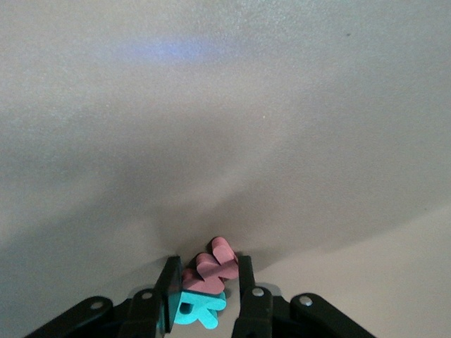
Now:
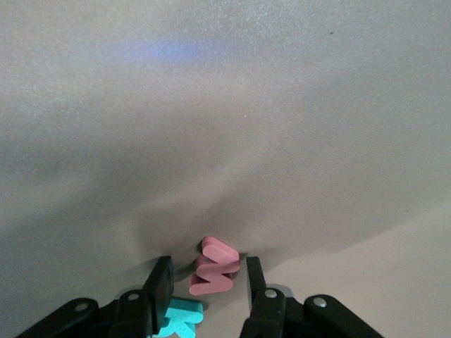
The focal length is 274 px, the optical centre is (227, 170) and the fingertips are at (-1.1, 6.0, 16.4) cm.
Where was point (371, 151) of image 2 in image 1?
[387, 150]
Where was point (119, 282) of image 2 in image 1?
[134, 279]
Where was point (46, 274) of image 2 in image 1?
[64, 273]
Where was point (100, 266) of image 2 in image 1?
[115, 264]
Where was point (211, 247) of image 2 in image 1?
[220, 246]
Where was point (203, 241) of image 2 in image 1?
[213, 241]
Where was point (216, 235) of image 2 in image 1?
[224, 235]
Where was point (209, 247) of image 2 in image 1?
[218, 246]
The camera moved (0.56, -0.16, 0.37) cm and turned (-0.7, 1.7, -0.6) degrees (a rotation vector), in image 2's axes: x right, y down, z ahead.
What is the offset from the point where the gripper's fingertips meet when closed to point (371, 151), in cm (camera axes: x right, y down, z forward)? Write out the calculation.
In image 1: (387, 150)
Lens distortion: small
Corrected for the turn = (387, 150) rotated by (0.7, -1.7, 0.6) degrees = (377, 149)
Parallax in x = 377 - 371 = 6 px, too small to triangulate
Depth by eye ≈ 14.6 cm
Right of the camera = (x - centre x) · depth / focal length = (371 - 227) · 14.6 / 274 = 7.7 cm
Down from the camera = (y - centre y) · depth / focal length = (151 - 170) · 14.6 / 274 = -1.0 cm
Offset = (right, down, depth) - fingertips = (7.7, -1.0, 14.6) - (-1.1, 6.0, 16.4) = (8.8, -7.0, -1.8) cm
If I closed now, would that point be between the fingertips? no
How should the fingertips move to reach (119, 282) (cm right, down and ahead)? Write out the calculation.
In image 1: (134, 279)
Lens distortion: small
Corrected for the turn = (134, 279) rotated by (0.7, -1.7, 0.6) degrees = (124, 275)
Parallax in y = 275 - 282 = -7 px, too small to triangulate
Depth by eye ≈ 15.8 cm
Right of the camera = (x - centre x) · depth / focal length = (119 - 227) · 15.8 / 274 = -6.2 cm
Down from the camera = (y - centre y) · depth / focal length = (282 - 170) · 15.8 / 274 = 6.5 cm
Offset = (right, down, depth) - fingertips = (-6.2, 6.5, 15.8) - (-1.1, 6.0, 16.4) = (-5.1, 0.5, -0.6) cm
If I closed now, would that point be between the fingertips? no
